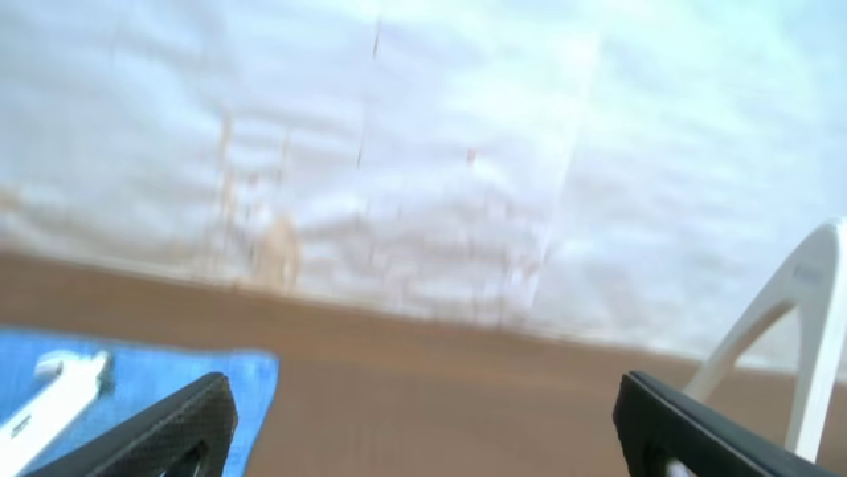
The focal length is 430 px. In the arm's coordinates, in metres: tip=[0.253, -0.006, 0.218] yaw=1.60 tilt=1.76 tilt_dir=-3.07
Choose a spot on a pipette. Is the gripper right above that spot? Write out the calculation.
Pipette: at (53, 398)
Going straight down, the gripper lands: below the picture
Gap right in the picture ≈ -0.259 m
Gap up in the picture ≈ 0.189 m
Picture right, in the arm's axes = (cos(yaw), sin(yaw)) = (cos(1.60), sin(1.60)) = (-0.029, 1.000)
Picture up, in the arm's axes = (-sin(yaw), cos(yaw)) = (-1.000, -0.029)
Move = gap right * picture right + gap up * picture up = -0.259 * (-0.029, 1.000) + 0.189 * (-1.000, -0.029) = (-0.181, -0.264) m
Goal = tip + move = (0.253, -0.006) + (-0.181, -0.264) = (0.072, -0.270) m
Distance to move = sqrt((-0.181)^2 + (-0.264)^2) = 0.320 m
Lined up (within 0.02 m)? 0.320 >= 0.02, so no
